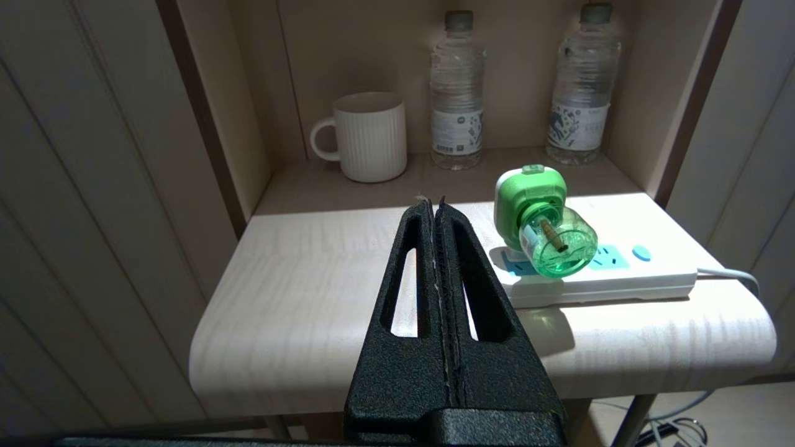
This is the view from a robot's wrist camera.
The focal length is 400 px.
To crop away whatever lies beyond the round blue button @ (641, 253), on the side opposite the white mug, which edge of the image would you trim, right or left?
right

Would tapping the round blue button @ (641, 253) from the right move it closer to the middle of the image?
yes

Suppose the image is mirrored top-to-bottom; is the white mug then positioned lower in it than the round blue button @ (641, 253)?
yes

